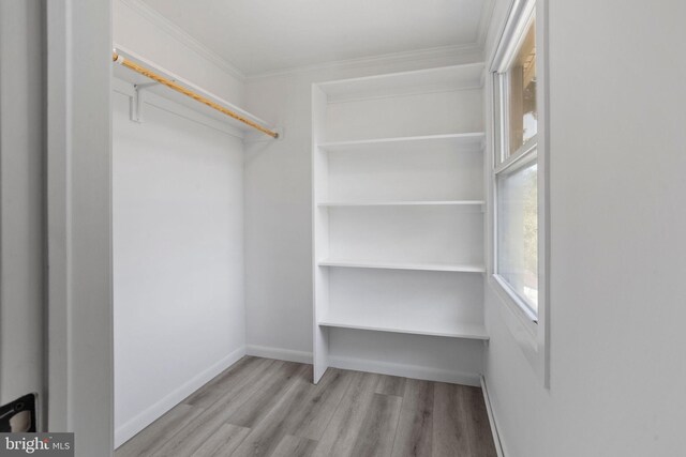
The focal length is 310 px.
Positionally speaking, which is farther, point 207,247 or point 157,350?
point 207,247

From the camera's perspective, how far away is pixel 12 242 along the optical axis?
339 millimetres

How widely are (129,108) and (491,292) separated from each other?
8.02 ft

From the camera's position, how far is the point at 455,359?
7.82ft

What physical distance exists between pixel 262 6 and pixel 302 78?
2.63 ft

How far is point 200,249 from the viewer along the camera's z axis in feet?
7.79

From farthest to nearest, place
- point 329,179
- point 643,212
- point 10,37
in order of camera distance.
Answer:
point 329,179 → point 643,212 → point 10,37

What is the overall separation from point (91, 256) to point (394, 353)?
95.0 inches

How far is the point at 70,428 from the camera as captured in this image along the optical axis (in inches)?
15.7

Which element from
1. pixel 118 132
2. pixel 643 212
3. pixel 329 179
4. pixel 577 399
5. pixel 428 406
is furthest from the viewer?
pixel 329 179

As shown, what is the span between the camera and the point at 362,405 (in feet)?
6.86

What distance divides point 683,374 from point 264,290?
2.70 m

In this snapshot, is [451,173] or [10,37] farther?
[451,173]

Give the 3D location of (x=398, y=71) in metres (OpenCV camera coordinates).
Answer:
(0.44, -1.27, 2.49)

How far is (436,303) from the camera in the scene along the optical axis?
95.2 inches

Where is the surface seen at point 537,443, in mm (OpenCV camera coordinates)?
(661, 732, 1053)

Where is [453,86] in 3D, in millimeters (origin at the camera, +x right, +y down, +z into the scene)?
(835, -1073, 2330)

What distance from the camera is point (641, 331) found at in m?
0.52

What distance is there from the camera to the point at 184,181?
2.21 metres

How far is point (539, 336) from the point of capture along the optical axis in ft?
3.18

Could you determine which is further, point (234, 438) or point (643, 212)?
point (234, 438)

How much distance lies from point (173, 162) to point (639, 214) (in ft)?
7.65

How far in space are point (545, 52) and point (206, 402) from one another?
261cm
